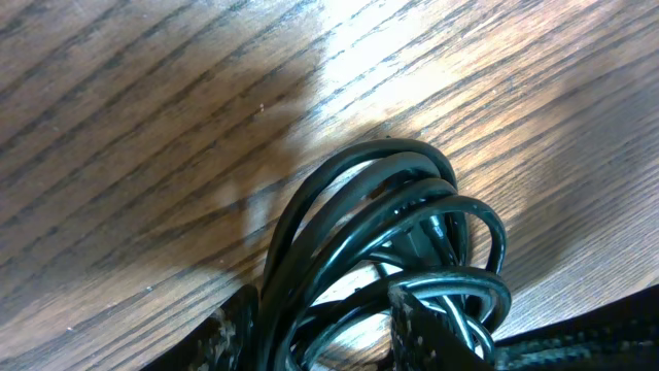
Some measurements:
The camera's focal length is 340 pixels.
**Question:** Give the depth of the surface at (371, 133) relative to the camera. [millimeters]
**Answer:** Roughly 99 millimeters

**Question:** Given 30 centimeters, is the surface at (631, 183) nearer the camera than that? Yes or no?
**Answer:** Yes

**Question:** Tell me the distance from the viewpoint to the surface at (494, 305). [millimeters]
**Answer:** Roughly 116 millimeters

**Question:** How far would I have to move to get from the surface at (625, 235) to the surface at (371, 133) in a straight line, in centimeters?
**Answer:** Roughly 14.3 centimeters

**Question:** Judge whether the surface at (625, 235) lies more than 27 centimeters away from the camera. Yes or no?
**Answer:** No

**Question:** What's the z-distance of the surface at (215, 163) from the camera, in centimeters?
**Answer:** Roughly 8.9 centimeters

